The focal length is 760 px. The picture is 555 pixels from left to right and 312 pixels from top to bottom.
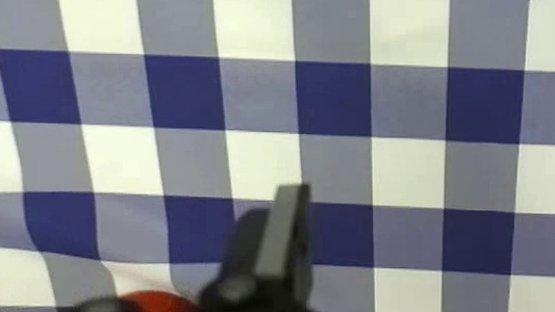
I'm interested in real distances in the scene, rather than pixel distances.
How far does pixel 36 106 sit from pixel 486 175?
25.0cm

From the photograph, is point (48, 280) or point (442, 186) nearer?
point (442, 186)

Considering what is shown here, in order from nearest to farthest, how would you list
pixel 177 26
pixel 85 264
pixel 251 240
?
pixel 251 240 → pixel 177 26 → pixel 85 264

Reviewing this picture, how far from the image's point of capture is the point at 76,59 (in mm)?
423

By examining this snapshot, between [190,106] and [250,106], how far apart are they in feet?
0.109

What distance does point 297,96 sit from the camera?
0.410 meters

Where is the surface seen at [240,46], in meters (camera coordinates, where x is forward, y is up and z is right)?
(0.403, 0.058, -0.019)

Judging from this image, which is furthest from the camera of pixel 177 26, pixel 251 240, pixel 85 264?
pixel 85 264

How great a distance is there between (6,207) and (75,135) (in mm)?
69

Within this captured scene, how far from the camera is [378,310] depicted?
46.1 centimetres

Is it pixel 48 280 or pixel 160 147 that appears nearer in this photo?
pixel 160 147

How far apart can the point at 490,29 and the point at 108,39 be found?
0.654 ft

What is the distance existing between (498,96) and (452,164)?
1.85 inches

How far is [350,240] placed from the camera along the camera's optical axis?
0.444 meters

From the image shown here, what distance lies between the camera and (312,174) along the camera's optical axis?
429mm

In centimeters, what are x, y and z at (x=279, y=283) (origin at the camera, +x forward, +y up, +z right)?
(12.2, -2.0, 0.1)

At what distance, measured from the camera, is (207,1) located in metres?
0.395

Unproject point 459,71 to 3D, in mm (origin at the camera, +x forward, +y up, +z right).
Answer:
(387, 44, 95)

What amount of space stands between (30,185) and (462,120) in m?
0.251

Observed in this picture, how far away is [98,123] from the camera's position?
17.23 inches

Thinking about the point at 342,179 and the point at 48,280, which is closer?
the point at 342,179

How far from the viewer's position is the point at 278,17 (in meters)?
0.392

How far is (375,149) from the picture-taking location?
41.5cm
